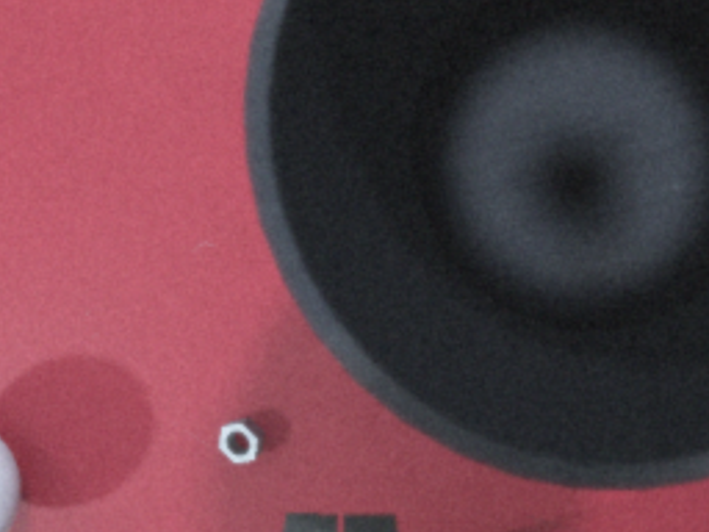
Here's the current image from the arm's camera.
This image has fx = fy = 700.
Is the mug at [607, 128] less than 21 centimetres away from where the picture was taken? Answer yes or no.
yes
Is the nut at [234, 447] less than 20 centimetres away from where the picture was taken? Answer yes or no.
yes
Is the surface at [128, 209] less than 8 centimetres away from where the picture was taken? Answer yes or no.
no
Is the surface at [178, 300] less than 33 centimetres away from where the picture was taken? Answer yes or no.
yes
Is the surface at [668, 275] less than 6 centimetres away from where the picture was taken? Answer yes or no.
no
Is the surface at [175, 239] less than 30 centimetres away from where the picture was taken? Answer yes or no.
yes
